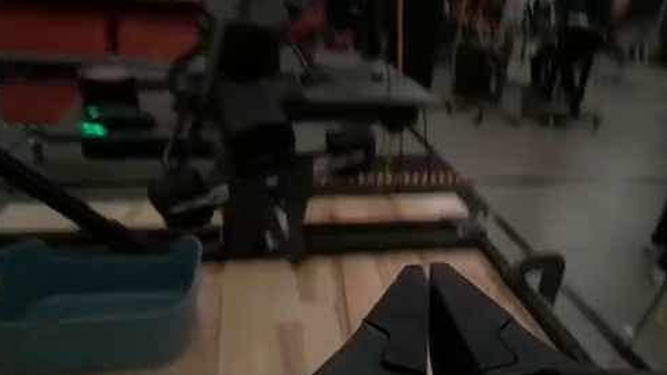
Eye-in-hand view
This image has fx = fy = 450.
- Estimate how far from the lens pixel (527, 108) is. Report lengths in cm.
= 465.8
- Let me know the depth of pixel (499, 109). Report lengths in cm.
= 456.6
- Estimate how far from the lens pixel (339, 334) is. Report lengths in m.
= 0.516
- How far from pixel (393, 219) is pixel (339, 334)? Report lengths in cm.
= 27.3
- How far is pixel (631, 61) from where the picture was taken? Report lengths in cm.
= 463.7
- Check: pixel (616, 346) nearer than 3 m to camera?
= yes
